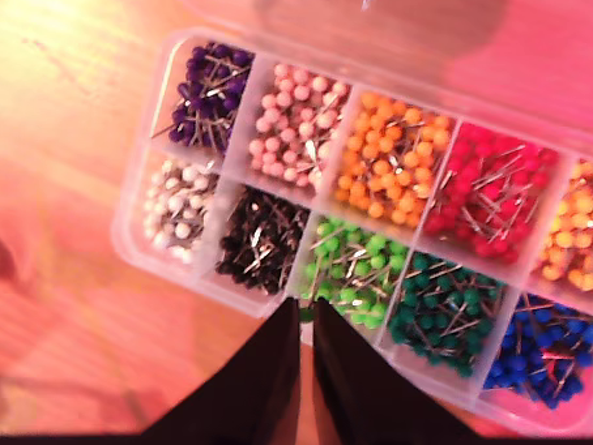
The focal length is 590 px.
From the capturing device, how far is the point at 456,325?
0.484 ft

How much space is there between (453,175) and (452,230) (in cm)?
1.3

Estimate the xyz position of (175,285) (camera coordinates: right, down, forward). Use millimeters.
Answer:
(-36, 19, 177)

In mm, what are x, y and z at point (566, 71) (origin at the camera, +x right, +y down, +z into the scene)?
(64, -36, 139)

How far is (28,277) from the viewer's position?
0.190 m

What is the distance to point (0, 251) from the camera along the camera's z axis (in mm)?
192

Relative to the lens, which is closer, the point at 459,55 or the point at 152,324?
the point at 459,55

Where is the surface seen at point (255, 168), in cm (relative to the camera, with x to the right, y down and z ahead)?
(-1.1, -1.4, 15.1)

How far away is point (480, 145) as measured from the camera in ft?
0.459

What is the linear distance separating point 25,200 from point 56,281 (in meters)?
0.027

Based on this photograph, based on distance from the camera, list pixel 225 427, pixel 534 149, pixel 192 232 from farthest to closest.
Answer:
pixel 192 232 → pixel 534 149 → pixel 225 427

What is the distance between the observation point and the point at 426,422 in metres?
0.083

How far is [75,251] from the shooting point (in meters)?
0.184

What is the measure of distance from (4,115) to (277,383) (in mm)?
138

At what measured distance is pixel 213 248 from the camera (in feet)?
0.527

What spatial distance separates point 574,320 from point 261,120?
0.290 feet

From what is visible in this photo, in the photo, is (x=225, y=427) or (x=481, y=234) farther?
(x=481, y=234)

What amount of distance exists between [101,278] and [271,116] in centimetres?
7.8

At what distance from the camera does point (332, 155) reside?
0.149 metres

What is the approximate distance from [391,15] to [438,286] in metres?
0.069

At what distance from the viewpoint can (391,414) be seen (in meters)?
0.085

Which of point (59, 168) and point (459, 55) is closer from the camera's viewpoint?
point (459, 55)

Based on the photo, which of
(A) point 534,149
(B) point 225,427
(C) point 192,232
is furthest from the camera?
(C) point 192,232
